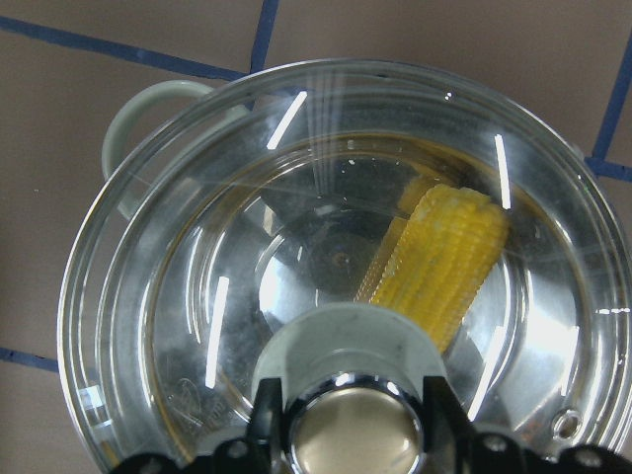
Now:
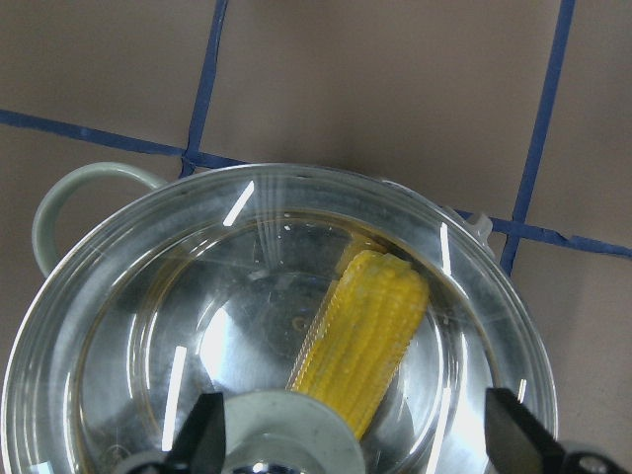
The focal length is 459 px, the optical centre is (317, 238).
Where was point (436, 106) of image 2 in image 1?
[519, 29]
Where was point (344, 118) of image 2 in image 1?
[418, 41]
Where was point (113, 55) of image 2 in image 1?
out of view
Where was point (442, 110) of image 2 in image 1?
[526, 33]
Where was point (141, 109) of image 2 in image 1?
[201, 29]
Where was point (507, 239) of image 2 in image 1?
hidden
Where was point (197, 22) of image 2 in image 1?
out of view
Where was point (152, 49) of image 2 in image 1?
out of view
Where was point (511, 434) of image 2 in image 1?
on the gripper
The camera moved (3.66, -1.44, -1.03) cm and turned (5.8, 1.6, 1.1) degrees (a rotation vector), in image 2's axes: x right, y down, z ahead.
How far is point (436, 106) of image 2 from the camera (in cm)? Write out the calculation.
Same point in image 1: (519, 29)
Lens distortion: small
With the camera's turn undone = (519, 29) rotated by (-5.8, -1.6, -1.1) degrees = (493, 81)
Shift in x = 493 − 436 = 57 px
Pixels from centre = 493 − 317 = 176 px
Depth = (focal length × move right − pixels from centre × move ahead) ÷ shift = (459 × 3.66 − 176 × (-1.03)) ÷ 57 = (1679.94 − (-181.28)) ÷ 57 = 1861.22 ÷ 57 = 32.7 cm
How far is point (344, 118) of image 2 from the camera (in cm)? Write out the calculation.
Same point in image 1: (418, 41)
Lens distortion: small
With the camera's turn undone = (418, 41) rotated by (-5.8, -1.6, -1.1) degrees = (398, 93)
Shift in x = 398 − 344 = 54 px
Pixels from centre = 398 − 317 = 81 px
Depth = (focal length × move right − pixels from centre × move ahead) ÷ shift = (459 × 3.66 − 81 × (-1.03)) ÷ 54 = (1679.94 − (-83.43)) ÷ 54 = 1763.37 ÷ 54 = 32.7 cm
